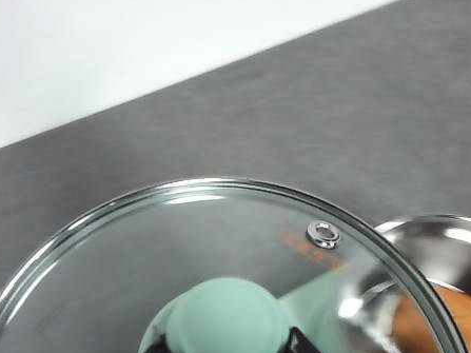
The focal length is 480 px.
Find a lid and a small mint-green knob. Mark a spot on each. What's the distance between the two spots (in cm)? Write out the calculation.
Lid: at (208, 263), depth ~ 18.5 cm
Small mint-green knob: at (227, 332), depth ~ 11.2 cm
Difference in the image plane ~ 1.4 cm
Depth difference = 18.5 - 11.2 = 7.3 cm
Straight-line distance = sqrt(difference in the image plane**2 + depth difference**2) = sqrt(1.4**2 + 7.3**2) = 7.4 cm
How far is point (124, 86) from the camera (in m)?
0.549
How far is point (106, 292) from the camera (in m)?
0.174
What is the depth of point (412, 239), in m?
0.332
